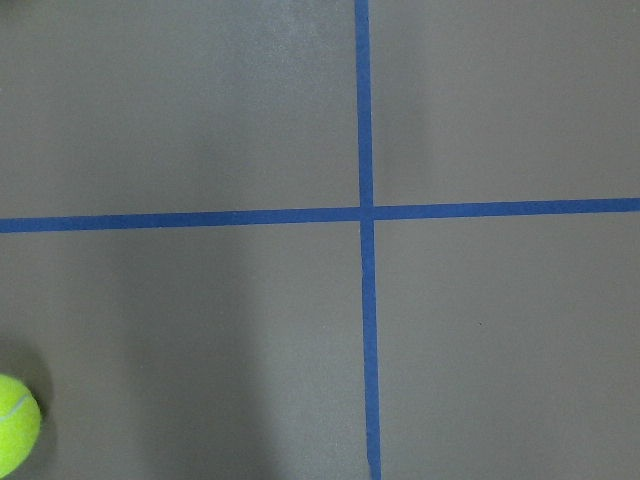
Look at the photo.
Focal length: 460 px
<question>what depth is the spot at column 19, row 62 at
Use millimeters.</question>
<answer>Somewhere near 326 millimeters.</answer>
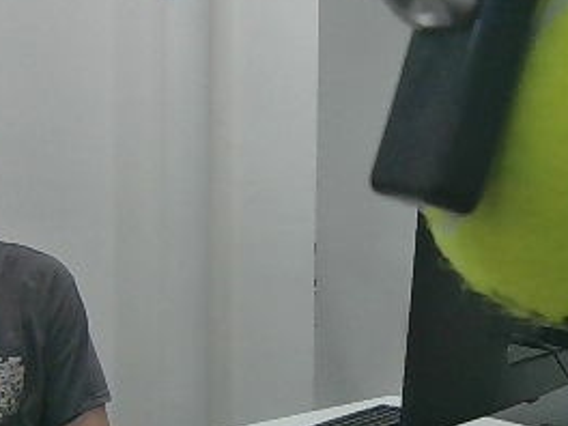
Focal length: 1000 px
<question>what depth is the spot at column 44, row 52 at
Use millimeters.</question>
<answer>Somewhere near 2511 millimeters.</answer>
